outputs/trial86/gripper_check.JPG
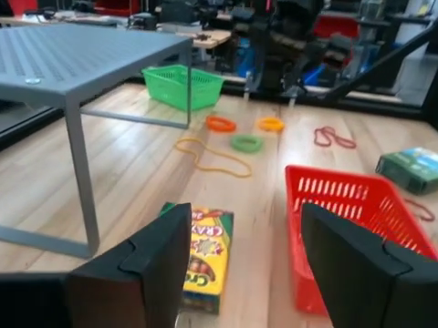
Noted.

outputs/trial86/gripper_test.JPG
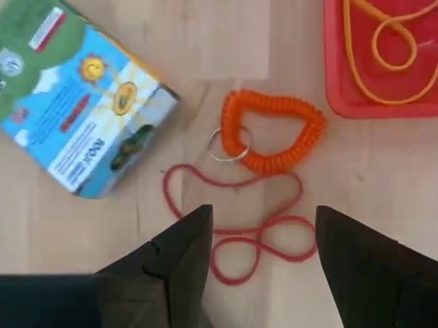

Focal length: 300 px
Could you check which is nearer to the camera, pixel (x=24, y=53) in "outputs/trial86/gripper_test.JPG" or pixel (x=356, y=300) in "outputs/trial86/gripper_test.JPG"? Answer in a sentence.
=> In the comparison between pixel (x=24, y=53) in "outputs/trial86/gripper_test.JPG" and pixel (x=356, y=300) in "outputs/trial86/gripper_test.JPG", the closer to the camera is pixel (x=356, y=300) in "outputs/trial86/gripper_test.JPG".
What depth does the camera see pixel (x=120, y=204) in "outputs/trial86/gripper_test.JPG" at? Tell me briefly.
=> Pixel (x=120, y=204) in "outputs/trial86/gripper_test.JPG" lies at roughly 178 mm from the camera.
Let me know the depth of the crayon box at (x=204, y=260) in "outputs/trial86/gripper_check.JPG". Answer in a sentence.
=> Looking through the camera, the crayon box at (x=204, y=260) in "outputs/trial86/gripper_check.JPG" is about 243 mm away.
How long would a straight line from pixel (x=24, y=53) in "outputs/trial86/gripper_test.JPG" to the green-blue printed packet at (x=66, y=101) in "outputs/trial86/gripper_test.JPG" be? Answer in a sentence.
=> The 3D distance between pixel (x=24, y=53) in "outputs/trial86/gripper_test.JPG" and the green-blue printed packet at (x=66, y=101) in "outputs/trial86/gripper_test.JPG" comes to 36 mm.
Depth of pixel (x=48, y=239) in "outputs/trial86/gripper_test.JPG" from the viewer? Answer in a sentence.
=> The photo places pixel (x=48, y=239) in "outputs/trial86/gripper_test.JPG" at a depth of 187 mm.
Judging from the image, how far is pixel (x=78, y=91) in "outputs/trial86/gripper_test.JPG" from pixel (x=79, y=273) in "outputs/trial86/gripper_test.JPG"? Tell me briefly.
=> Straight-line distance, pixel (x=78, y=91) in "outputs/trial86/gripper_test.JPG" to pixel (x=79, y=273) in "outputs/trial86/gripper_test.JPG": 106 mm.
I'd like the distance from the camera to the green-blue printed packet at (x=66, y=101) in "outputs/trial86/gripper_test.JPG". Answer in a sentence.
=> The distance from the camera to the green-blue printed packet at (x=66, y=101) in "outputs/trial86/gripper_test.JPG" is 156 mm.
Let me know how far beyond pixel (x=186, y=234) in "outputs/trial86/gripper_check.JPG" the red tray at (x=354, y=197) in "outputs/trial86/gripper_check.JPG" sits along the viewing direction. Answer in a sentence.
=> From the viewpoint, the red tray at (x=354, y=197) in "outputs/trial86/gripper_check.JPG" is farther than pixel (x=186, y=234) in "outputs/trial86/gripper_check.JPG" by approximately 230 mm.
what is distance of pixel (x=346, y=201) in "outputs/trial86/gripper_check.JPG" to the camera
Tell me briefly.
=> Pixel (x=346, y=201) in "outputs/trial86/gripper_check.JPG" appears at a camera distance of 329 mm.
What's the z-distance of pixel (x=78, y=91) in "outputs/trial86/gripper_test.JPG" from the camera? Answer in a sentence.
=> Along the camera's viewing axis, pixel (x=78, y=91) in "outputs/trial86/gripper_test.JPG" is 154 mm out.
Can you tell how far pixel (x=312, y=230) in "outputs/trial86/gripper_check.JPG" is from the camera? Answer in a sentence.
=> The z-distance from the camera to pixel (x=312, y=230) in "outputs/trial86/gripper_check.JPG" is 94 mm.
